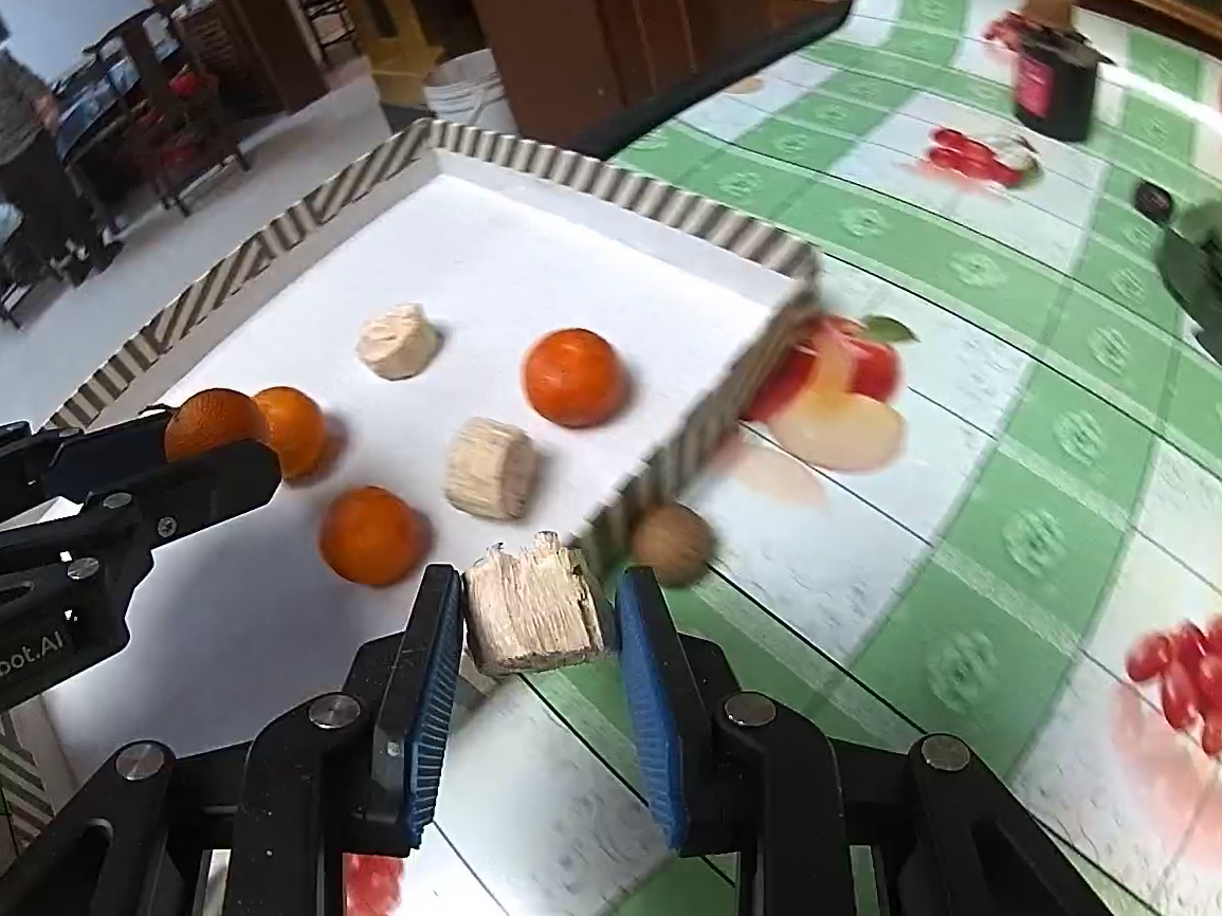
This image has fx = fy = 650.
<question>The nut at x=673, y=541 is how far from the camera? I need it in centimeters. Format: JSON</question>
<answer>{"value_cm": 17.3}</answer>
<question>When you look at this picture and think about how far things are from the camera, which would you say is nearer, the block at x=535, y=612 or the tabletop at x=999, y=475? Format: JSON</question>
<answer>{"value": "block"}</answer>
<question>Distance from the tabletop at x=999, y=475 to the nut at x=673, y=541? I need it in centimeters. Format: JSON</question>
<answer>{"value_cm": 11.2}</answer>
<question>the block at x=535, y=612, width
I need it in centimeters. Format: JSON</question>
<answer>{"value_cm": 2.5}</answer>
